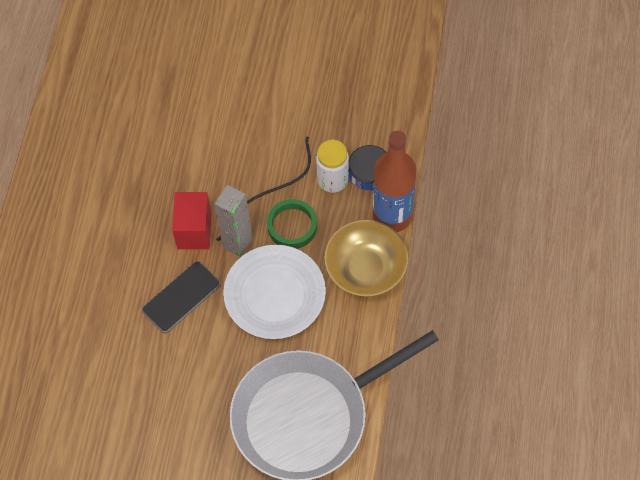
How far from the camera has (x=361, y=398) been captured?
238.3cm

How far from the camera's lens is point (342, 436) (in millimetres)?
2397

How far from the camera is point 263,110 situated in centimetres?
268.8

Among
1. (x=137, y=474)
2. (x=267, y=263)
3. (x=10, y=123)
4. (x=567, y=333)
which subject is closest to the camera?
(x=137, y=474)

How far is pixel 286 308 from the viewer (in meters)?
2.50

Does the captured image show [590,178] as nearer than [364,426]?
No

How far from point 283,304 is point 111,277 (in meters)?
0.33

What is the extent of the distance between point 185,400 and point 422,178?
4.540 feet

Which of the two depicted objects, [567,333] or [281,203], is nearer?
[281,203]

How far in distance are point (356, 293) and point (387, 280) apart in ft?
0.26

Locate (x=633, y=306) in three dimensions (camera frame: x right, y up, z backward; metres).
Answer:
(0.809, -0.172, -3.464)

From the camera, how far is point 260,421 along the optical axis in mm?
2411

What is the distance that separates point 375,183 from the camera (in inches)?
95.96

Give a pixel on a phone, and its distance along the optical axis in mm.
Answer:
(181, 297), 2512 mm

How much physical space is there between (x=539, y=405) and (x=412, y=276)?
468mm

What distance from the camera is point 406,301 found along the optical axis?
3482 millimetres

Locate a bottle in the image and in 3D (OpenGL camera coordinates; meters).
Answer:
(394, 185), at (0.133, 0.097, -2.396)

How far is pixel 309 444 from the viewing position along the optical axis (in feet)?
7.85

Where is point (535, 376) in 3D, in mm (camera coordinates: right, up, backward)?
(544, -345, -3389)
